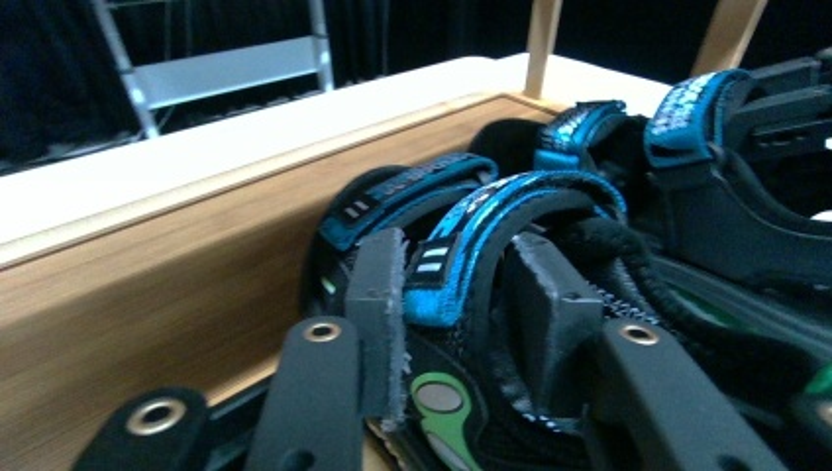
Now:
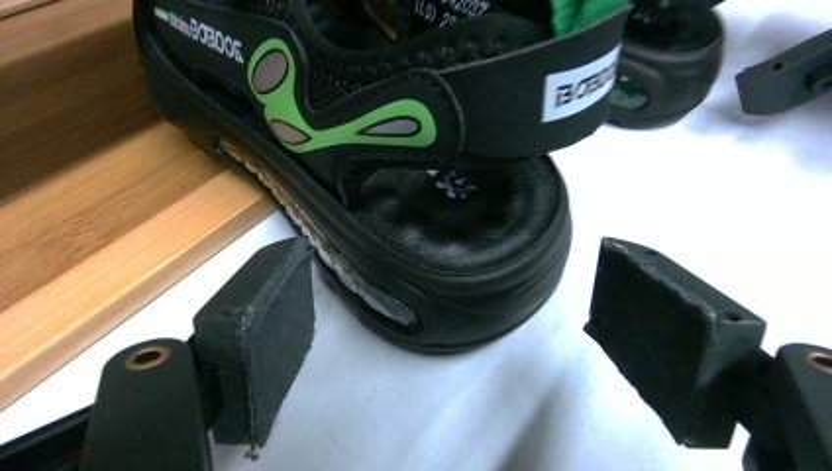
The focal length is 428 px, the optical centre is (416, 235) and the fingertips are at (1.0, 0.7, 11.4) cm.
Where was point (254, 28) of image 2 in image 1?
[428, 354]
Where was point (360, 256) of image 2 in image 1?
out of view
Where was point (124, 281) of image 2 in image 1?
out of view
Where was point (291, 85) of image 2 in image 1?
[461, 420]
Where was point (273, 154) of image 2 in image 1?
[420, 454]
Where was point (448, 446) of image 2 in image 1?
out of view
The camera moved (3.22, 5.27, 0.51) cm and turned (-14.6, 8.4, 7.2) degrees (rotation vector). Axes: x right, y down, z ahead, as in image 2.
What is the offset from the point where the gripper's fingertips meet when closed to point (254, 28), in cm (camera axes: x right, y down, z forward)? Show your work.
Match in image 1: (428, 354)
Lens distortion: small
With the camera's turn undone = (428, 354) rotated by (14.6, -8.4, -7.2) degrees = (373, 244)
Parallax in y = 244 - 28 = 216 px
Pixels from centre = 244 - 235 = 9 px
Depth = (focal length × move down - pixels from centre × move ahead) / parallax = (428 × 5.27 - 9 × 0.51) / 216 = (2255.56 - 4.59) / 216 = 2250.97 / 216 = 10.4 cm
Right of the camera = (x - centre x) × depth / focal length = (254 - 416) × 10.4 / 428 = -3.9 cm
Down from the camera = (y - centre y) × depth / focal length = (28 - 235) × 10.4 / 428 = -5.0 cm
From the fingertips = (right, down, depth) - fingertips = (-3.9, -5.0, 10.4) - (1.0, 0.7, 11.4) = (-4.9, -5.7, -1.0) cm
Between the fingers? no
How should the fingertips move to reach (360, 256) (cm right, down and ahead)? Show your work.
Match in image 1: out of view, so can't triangulate
Depth ≈ 11.2 cm
Right of the camera = (x - centre x) × depth / focal length = (360 - 416) × 11.2 / 428 = -1.5 cm
Down from the camera = (y - centre y) × depth / focal length = (256 - 235) × 11.2 / 428 = 0.5 cm
From the fingertips = (right, down, depth) - fingertips = (-1.5, 0.5, 11.2) - (1.0, 0.7, 11.4) = (-2.5, -0.2, -0.2) cm
Between the fingers? maybe
